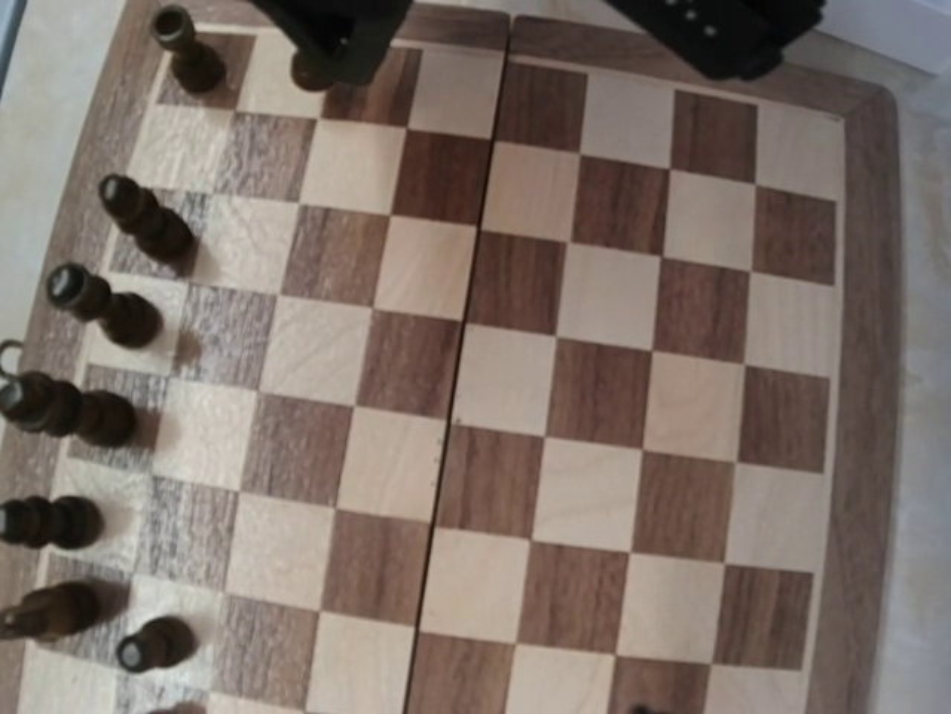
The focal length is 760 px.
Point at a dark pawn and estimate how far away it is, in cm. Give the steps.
Pixel: (159, 231)
Endpoints: (126, 233), (157, 202)
Span in the image = √((157 - 126)² + (233 - 202)²) = 44 px
Physical span ≈ 1.3 cm
Depth = focal length · physical span / span in the image = 760 · 1.3 / 44 = 22.5 cm
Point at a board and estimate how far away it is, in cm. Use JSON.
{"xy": [513, 393], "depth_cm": 22.6}
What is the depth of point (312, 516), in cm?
21.9
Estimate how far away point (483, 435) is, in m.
0.224
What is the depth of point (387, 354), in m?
0.228
